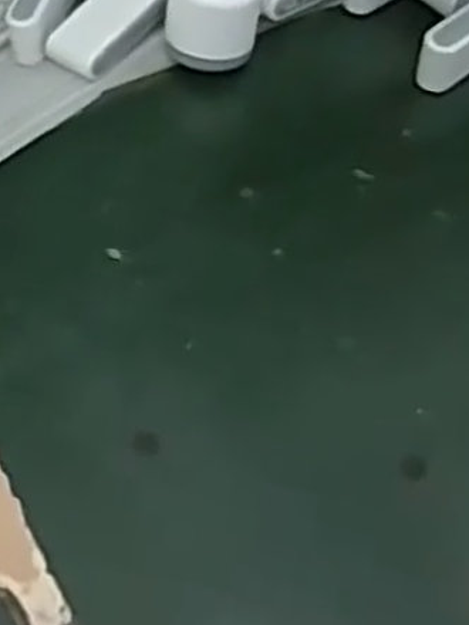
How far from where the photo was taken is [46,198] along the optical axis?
1.968 ft

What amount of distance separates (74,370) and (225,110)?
0.710ft

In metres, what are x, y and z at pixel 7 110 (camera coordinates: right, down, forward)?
(-0.144, -0.128, 0.646)

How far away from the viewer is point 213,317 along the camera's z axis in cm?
58.1

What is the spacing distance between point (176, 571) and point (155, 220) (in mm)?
202

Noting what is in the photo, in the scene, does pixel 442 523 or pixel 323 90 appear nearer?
pixel 442 523

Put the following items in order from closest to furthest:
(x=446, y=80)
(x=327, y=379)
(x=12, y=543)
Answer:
(x=12, y=543) → (x=327, y=379) → (x=446, y=80)

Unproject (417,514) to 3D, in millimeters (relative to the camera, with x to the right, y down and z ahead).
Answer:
(85, 93, 515)

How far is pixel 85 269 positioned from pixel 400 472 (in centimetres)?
19.9

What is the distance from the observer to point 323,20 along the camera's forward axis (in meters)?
0.719

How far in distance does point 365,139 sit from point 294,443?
22.0cm

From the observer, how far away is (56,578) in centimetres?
48.5

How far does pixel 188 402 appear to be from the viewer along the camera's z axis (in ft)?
1.788

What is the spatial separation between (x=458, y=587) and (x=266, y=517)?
0.089 m

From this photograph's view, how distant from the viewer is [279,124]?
667 millimetres

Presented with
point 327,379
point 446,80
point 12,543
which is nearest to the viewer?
point 12,543

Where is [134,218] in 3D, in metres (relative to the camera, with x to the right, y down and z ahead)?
(-0.058, -0.055, 0.600)

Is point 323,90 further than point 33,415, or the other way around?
point 323,90

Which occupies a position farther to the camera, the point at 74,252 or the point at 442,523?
the point at 74,252

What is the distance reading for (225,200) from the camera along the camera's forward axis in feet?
2.036

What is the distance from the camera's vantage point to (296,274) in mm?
601

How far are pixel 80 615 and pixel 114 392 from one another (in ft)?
0.375

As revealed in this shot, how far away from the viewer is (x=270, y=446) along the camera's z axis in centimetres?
53.2
